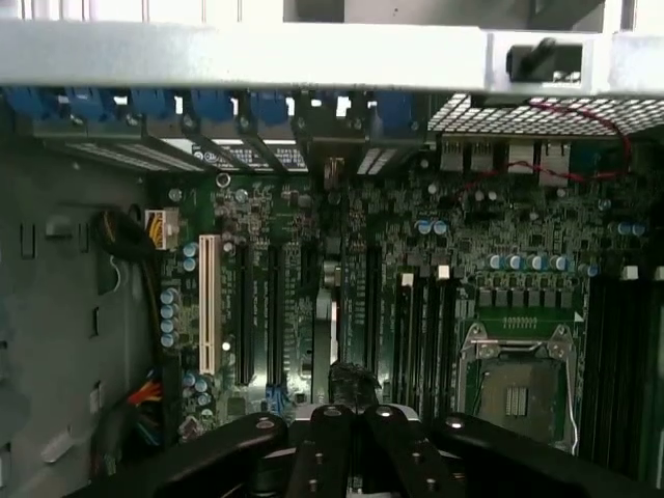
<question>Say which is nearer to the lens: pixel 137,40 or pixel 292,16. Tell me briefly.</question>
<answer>The nearer to the camera, of pixel 137,40 and pixel 292,16, is pixel 137,40.</answer>
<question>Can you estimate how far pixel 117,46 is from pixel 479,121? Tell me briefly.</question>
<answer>distance from pixel 479,121 to pixel 117,46 is roughly 15.6 cm</answer>
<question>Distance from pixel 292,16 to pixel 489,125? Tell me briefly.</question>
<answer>The direct distance between pixel 489,125 and pixel 292,16 works out to 15.0 cm.</answer>
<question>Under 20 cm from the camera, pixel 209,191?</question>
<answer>Nope.</answer>
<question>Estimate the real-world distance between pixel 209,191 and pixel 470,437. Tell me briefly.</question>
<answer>A straight line from pixel 209,191 to pixel 470,437 would be 21.2 cm long.</answer>
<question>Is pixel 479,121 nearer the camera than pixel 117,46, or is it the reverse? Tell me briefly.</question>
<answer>Between pixel 479,121 and pixel 117,46, the one that comes first in depth is pixel 117,46.</answer>
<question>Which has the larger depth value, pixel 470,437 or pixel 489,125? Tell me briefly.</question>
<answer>Of pixel 470,437 and pixel 489,125, the more remote from the camera is pixel 489,125.</answer>
